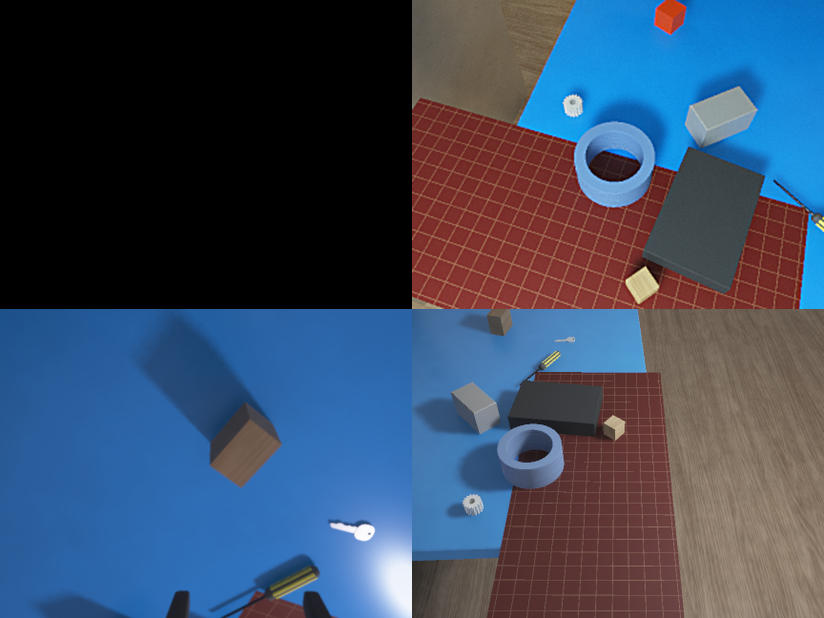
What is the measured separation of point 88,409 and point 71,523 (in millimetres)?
122

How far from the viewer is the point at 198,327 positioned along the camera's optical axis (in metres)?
0.29

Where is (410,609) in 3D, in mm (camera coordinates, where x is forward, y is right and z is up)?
(417, 245, -175)

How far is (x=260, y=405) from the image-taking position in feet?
1.04

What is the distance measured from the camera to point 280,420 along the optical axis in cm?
32.1

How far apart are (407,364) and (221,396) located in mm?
159

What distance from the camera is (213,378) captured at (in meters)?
0.31

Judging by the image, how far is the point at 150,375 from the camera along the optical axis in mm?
307

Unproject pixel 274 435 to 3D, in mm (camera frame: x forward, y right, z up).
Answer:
(289, 55, 23)

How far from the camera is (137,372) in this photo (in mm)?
306

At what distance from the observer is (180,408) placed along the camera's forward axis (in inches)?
12.54

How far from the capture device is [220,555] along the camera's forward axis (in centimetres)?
38.7

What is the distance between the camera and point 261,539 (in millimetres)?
377

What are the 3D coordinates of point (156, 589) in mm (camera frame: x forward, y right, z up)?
(408, -55, -142)
